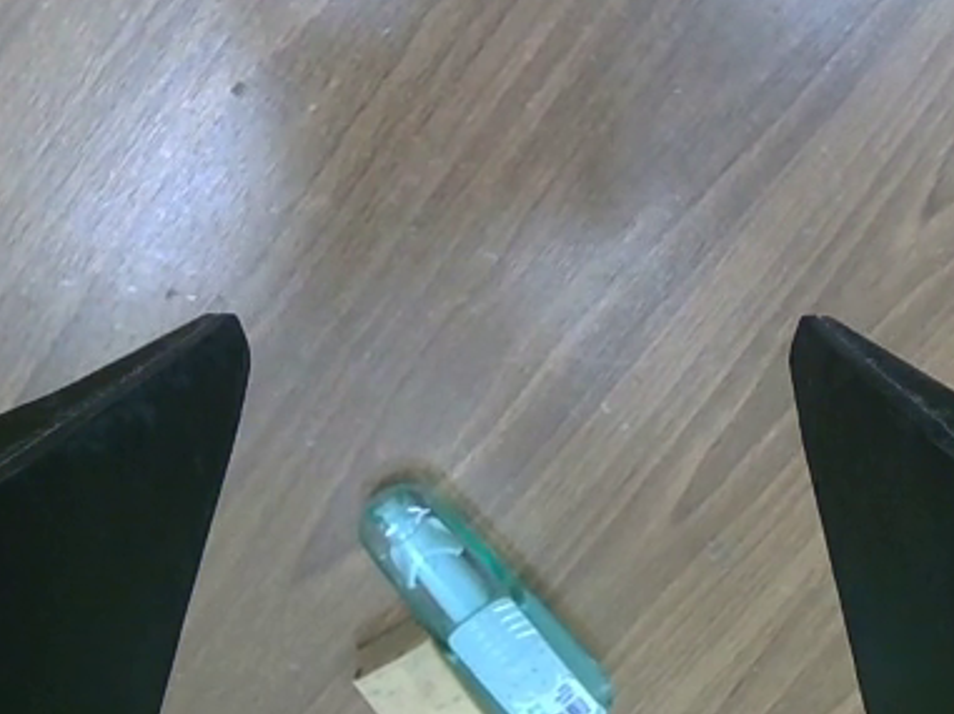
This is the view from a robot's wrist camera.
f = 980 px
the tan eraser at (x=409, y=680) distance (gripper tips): 13.5 cm.
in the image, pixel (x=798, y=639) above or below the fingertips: Below.
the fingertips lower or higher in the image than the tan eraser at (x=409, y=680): Higher.
